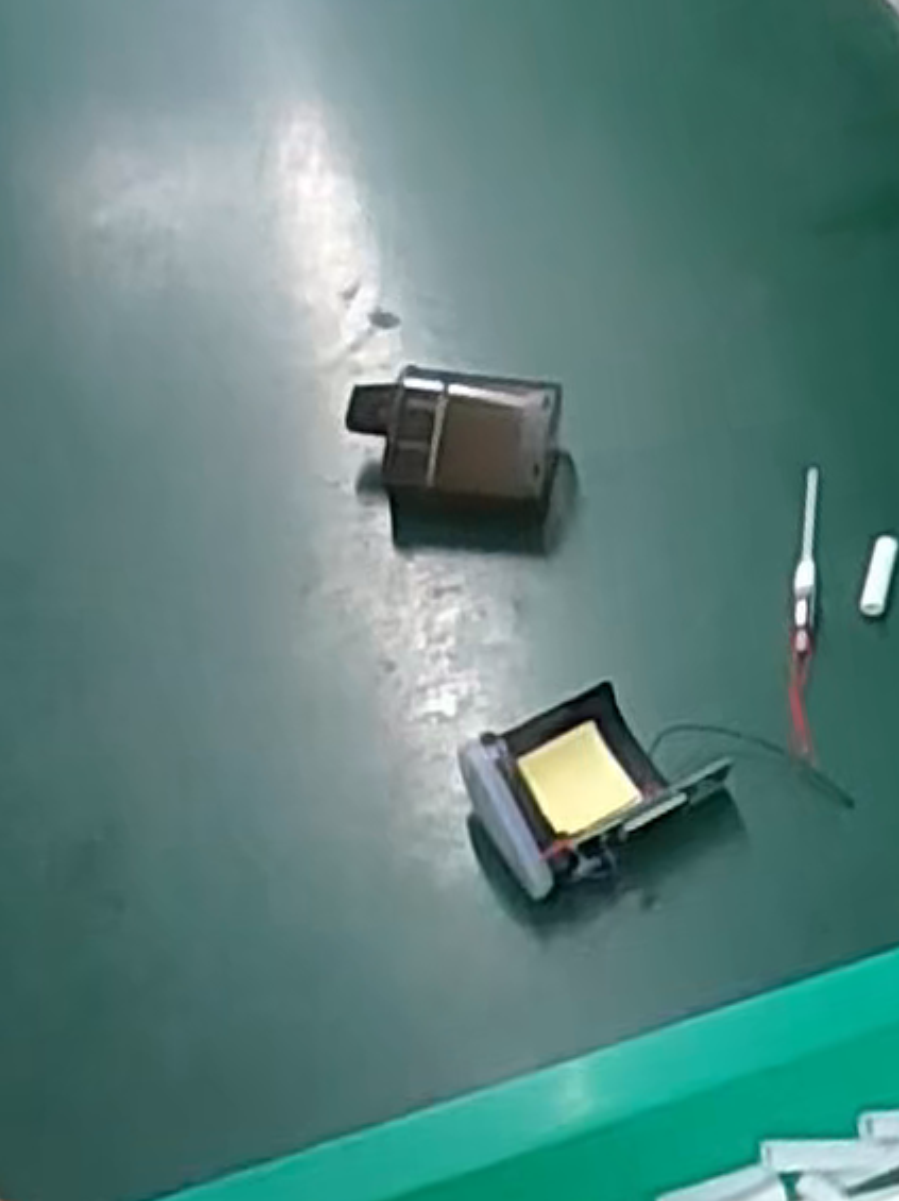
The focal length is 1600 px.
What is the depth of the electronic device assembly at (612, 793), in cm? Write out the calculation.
Opposite edges: (515, 889), (726, 761)
Physical size ≈ 5.4 cm
Apparent size = √((726 − 515)² + (889 − 761)²) = 247 px
Depth = focal length × physical size / apparent size = 1600 × 5.4 / 247 = 35.0 cm
